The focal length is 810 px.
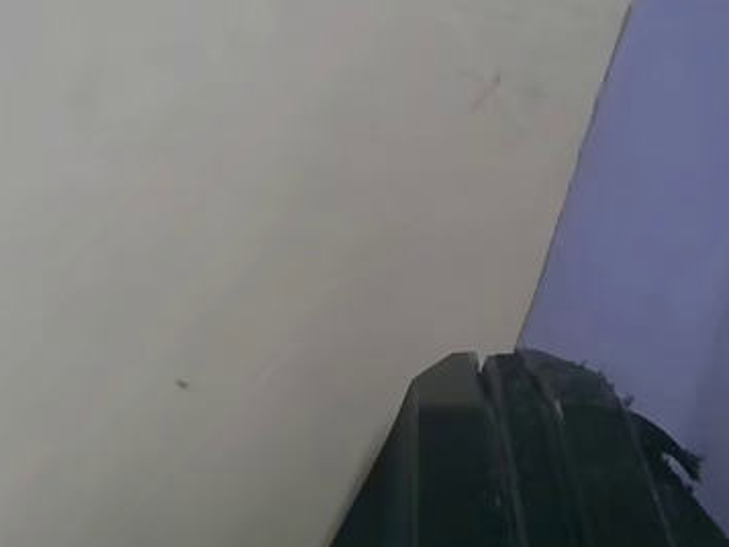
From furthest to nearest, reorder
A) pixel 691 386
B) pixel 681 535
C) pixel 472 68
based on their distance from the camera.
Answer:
1. pixel 472 68
2. pixel 691 386
3. pixel 681 535

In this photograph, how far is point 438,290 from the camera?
11.7 cm

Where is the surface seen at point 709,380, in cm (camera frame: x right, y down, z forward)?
(4.2, 1.3, 9.4)

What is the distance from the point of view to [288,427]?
0.328 ft

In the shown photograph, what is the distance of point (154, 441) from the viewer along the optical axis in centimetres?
9.6

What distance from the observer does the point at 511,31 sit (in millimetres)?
142

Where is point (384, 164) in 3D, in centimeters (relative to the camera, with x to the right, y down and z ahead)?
(0.3, -1.7, 12.8)

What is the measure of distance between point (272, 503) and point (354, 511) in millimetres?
23

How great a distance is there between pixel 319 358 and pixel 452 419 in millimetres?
40

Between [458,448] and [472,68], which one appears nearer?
[458,448]

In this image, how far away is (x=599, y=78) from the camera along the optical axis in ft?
0.417

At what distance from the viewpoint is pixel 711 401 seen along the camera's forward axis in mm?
92

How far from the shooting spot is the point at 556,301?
105 millimetres

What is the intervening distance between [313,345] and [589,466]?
50mm

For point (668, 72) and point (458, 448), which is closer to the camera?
point (458, 448)

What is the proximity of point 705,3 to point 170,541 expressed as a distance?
0.109 m

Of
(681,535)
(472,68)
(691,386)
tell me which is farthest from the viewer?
(472,68)

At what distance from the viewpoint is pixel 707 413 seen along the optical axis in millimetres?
91

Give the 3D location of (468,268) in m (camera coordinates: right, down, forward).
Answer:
(0.015, -0.001, 0.118)

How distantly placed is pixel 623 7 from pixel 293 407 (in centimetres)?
9.1

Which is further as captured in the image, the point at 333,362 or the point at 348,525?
the point at 333,362

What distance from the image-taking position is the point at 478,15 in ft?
0.481
